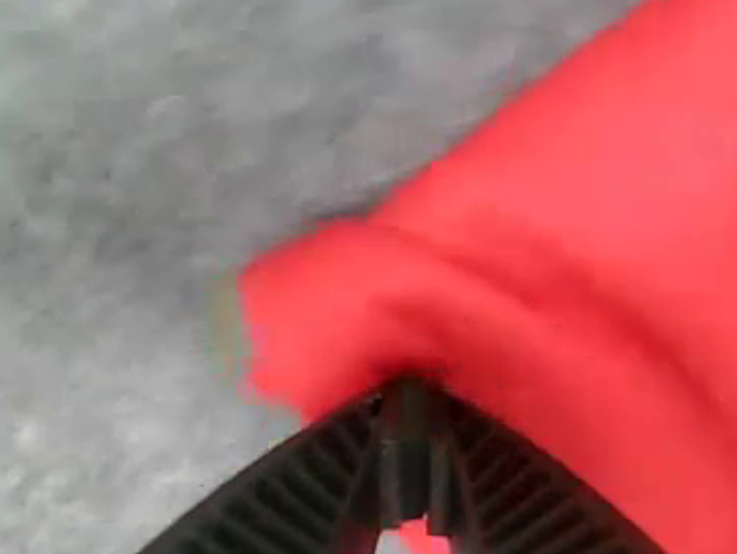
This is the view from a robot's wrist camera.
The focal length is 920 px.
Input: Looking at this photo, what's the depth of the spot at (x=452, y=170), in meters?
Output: 0.124m
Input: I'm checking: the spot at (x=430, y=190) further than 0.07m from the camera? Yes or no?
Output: yes
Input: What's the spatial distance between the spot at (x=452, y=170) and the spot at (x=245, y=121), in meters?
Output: 0.029m
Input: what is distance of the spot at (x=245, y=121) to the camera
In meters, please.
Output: 0.128m
